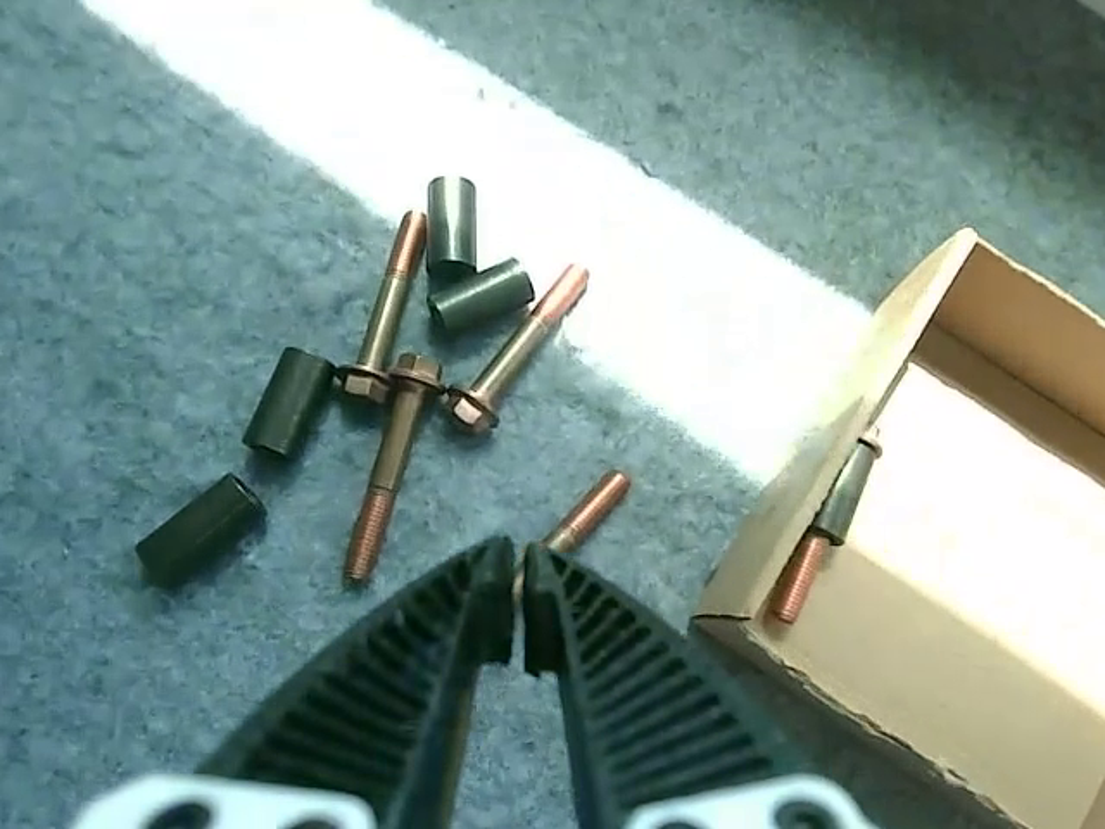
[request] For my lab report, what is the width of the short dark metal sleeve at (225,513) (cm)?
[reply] around 1.8 cm
